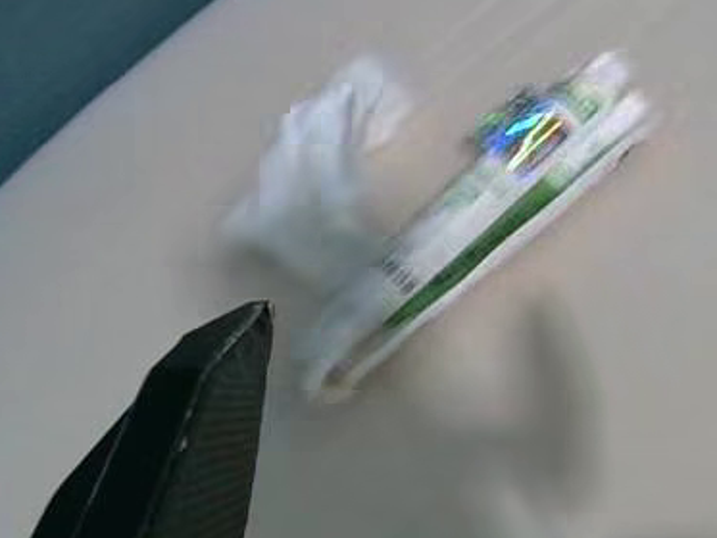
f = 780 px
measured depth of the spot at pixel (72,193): 12.6 inches
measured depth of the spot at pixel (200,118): 12.9 inches
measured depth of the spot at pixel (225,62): 13.5 inches
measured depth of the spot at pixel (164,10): 13.6 inches
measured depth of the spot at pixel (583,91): 10.0 inches
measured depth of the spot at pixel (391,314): 9.7 inches
